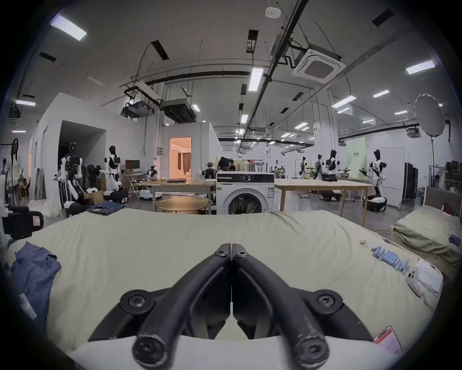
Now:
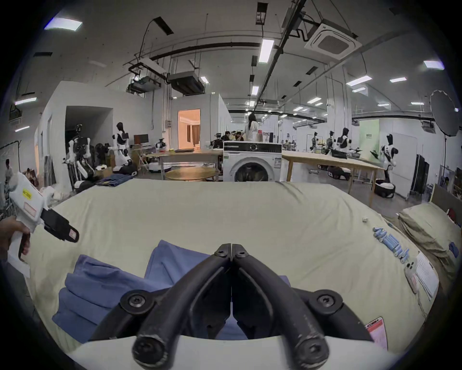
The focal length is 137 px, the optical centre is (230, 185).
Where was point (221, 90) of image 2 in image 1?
[212, 118]
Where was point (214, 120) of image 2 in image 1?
[205, 149]
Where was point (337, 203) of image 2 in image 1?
[333, 229]
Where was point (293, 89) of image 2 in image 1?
[280, 116]
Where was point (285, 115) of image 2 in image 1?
[273, 142]
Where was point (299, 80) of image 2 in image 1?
[286, 107]
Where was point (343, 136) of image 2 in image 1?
[332, 158]
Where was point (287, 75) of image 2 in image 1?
[274, 102]
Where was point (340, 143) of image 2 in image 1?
[328, 166]
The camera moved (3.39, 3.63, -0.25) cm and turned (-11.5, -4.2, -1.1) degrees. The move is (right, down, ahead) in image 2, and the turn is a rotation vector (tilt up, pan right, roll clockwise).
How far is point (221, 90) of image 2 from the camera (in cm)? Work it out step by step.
Match in image 1: (212, 118)
Lens distortion: too large to triangulate
Estimated depth ≈ 739.5 cm
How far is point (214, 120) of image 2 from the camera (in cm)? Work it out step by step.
Match in image 1: (205, 149)
Lens distortion: small
Corrected for the turn = (205, 149) rotated by (11.5, 4.2, 1.1) degrees = (215, 118)
Disparity in y = 118 − 120 = -2 px, too small to triangulate
Estimated depth ≈ 570.9 cm
